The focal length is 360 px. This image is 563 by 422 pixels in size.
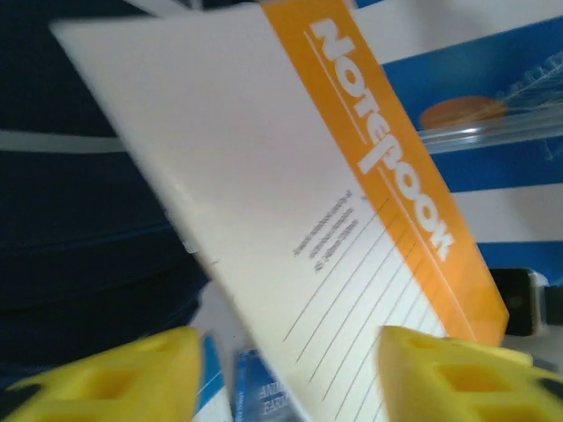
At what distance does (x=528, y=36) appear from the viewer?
0.52 metres

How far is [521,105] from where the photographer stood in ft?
2.23

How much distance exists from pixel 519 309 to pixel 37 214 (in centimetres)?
27.5

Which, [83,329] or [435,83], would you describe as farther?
[435,83]

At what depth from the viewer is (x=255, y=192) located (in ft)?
0.37

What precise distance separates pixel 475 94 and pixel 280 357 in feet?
2.32

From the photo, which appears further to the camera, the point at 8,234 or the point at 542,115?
the point at 542,115

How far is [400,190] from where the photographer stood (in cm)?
16.0

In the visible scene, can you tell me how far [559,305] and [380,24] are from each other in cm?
45.1

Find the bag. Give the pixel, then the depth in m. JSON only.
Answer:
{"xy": [74, 231], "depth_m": 0.196}

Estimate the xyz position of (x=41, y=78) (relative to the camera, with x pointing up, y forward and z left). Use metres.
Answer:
(0.070, 0.187, 0.127)

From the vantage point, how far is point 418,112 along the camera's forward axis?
0.73 meters

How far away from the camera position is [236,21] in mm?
121

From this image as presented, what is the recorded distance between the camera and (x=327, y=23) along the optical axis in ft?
0.50

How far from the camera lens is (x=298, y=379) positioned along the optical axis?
0.11 m

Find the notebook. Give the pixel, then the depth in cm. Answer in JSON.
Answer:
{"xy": [291, 203], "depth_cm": 12.1}

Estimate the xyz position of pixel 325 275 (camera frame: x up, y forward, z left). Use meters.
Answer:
(-0.022, 0.124, -0.015)

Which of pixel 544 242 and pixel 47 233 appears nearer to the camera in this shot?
pixel 47 233

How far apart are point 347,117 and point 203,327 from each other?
0.941 ft
